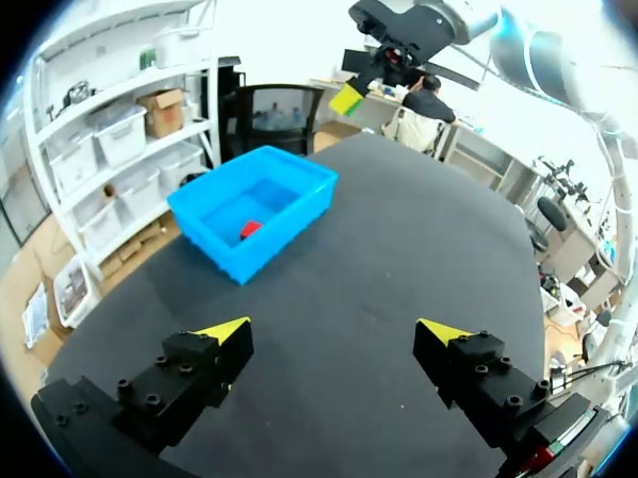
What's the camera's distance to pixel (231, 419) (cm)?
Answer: Maybe 16.0cm.
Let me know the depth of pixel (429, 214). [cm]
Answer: It's roughly 44.8cm from the lens.
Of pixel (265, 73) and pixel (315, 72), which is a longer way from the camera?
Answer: Looks like pixel (315, 72).
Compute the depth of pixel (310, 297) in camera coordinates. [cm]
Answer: About 27.8cm from the camera.
